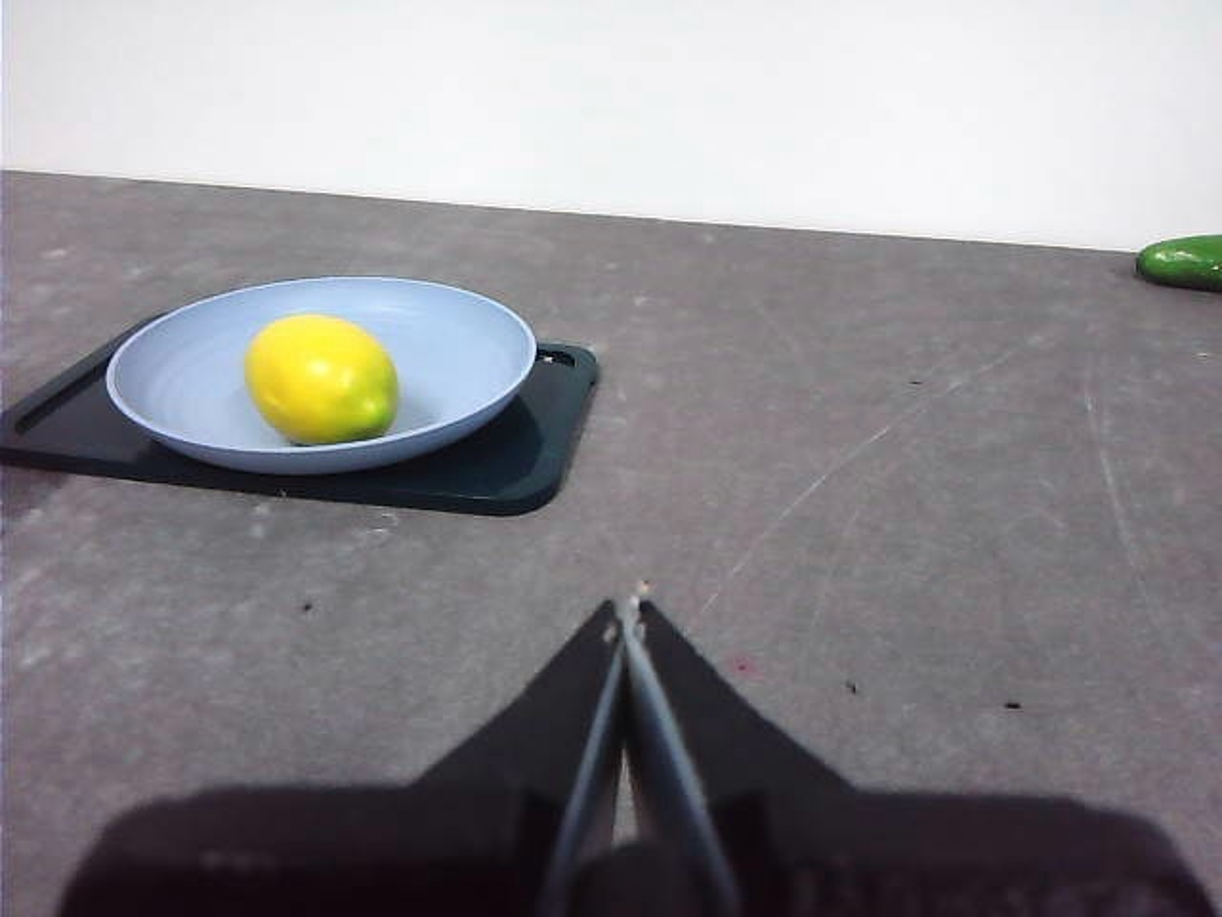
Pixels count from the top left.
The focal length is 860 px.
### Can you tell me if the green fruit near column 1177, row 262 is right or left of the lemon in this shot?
right

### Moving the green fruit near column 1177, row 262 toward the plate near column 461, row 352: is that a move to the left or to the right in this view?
left

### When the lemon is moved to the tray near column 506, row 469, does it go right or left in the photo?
right

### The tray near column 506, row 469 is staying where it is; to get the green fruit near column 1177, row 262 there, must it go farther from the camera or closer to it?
closer

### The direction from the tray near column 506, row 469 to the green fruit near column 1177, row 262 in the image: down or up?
up

